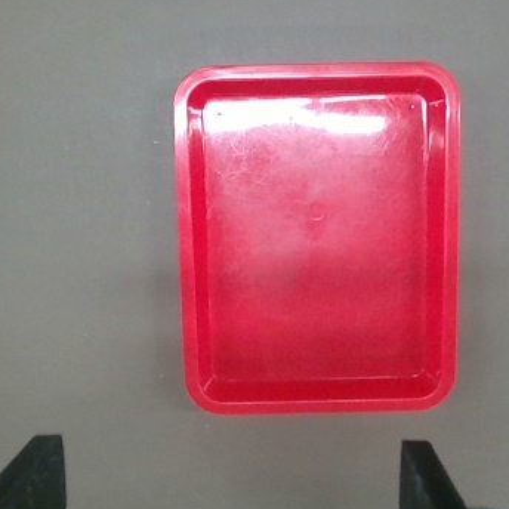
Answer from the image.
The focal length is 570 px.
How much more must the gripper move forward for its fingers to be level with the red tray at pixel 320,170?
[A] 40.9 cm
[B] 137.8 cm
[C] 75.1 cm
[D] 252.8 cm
[A]
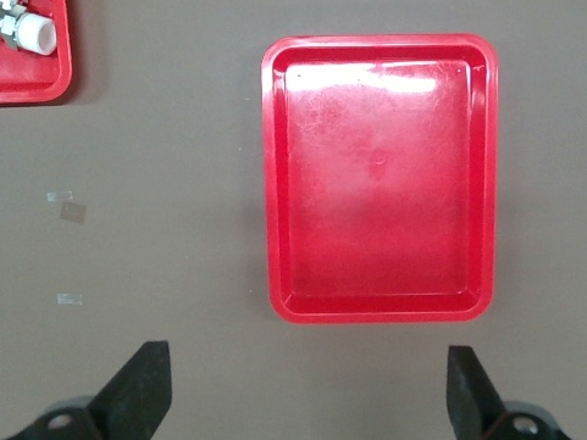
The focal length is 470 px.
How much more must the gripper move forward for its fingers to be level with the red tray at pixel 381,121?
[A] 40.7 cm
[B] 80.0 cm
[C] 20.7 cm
[A]
